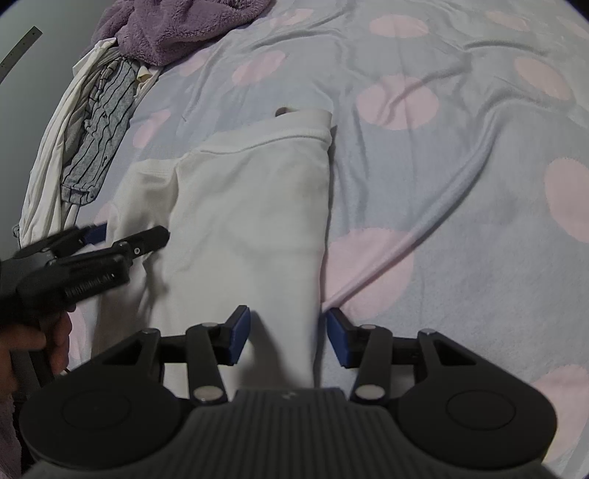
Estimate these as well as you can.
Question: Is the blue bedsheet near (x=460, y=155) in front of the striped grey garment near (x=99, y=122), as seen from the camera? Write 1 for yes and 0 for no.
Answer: 1

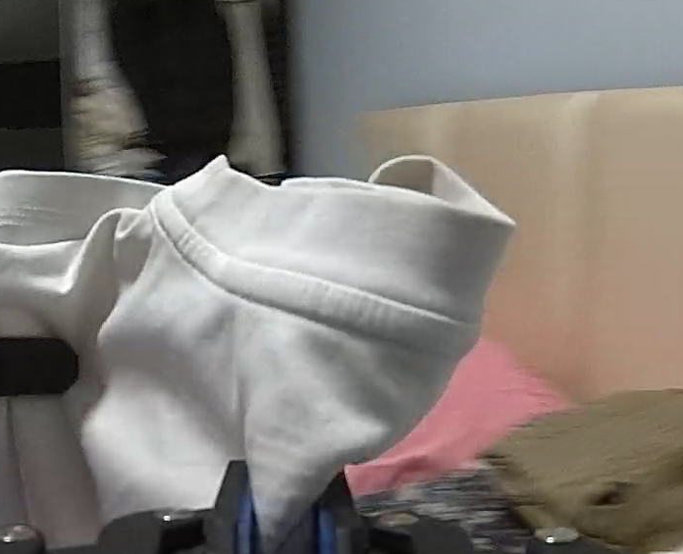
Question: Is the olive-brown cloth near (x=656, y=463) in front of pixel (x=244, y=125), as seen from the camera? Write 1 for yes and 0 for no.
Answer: 1

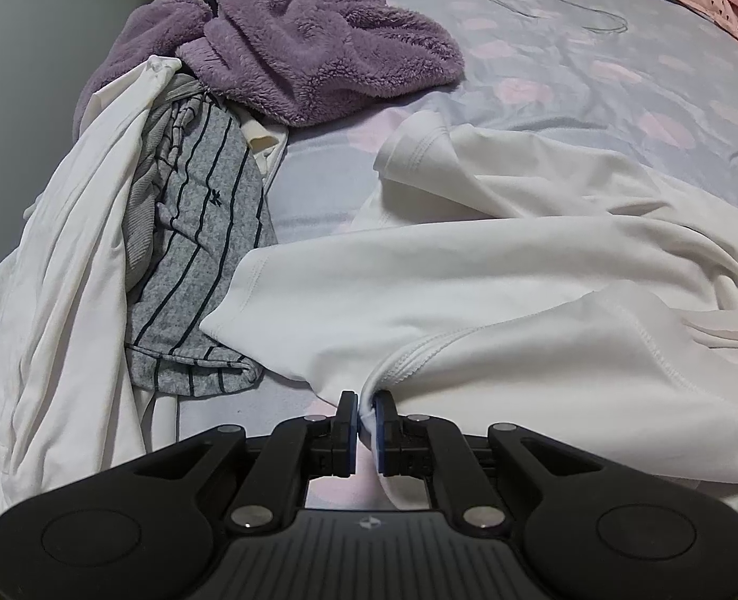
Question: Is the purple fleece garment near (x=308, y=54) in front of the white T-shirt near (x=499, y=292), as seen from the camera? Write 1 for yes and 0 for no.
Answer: 0

